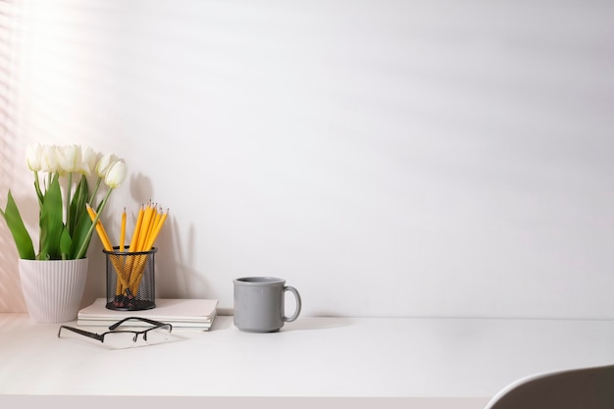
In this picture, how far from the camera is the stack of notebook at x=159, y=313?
Approx. 1.7 metres
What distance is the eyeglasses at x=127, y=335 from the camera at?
Approx. 1.7 metres
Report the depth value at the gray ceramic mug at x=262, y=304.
Approx. 1.7 metres
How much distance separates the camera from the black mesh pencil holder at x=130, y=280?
Approx. 1.8 metres
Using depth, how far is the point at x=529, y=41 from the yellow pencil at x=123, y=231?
Approx. 0.8 metres
